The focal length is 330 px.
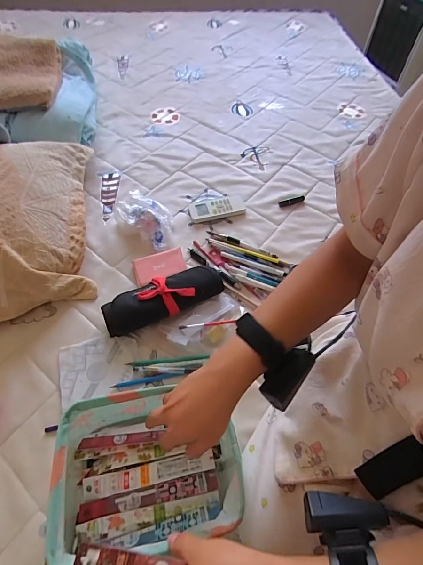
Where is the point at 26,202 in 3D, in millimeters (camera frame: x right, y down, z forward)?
(-332, -147, 606)

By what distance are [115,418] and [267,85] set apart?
1.134m

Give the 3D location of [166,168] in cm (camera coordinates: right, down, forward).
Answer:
(-11.6, -29.7, 84.4)

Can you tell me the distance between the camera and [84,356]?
0.570 meters

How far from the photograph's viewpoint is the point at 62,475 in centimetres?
37.4

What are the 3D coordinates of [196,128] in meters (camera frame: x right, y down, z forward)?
(-0.042, -0.456, 0.952)

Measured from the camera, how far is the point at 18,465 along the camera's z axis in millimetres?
496

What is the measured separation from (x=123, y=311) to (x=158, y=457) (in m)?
0.226

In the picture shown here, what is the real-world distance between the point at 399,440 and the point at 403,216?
0.225 meters

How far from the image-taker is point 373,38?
61.84 inches

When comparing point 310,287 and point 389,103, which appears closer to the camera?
point 310,287

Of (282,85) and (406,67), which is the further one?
(406,67)

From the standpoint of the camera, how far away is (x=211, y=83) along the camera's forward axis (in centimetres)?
111.0

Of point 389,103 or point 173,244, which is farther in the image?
point 389,103

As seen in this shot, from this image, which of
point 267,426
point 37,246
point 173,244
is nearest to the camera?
point 267,426

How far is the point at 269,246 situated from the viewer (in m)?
0.700

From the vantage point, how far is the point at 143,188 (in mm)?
809

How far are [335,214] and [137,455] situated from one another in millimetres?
625

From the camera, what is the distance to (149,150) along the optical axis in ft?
2.895

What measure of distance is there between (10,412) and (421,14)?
2010 mm

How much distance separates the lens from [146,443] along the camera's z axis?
0.477m

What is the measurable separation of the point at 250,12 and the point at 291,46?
1.092 ft

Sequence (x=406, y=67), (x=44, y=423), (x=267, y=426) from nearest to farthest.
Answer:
(x=267, y=426) → (x=44, y=423) → (x=406, y=67)
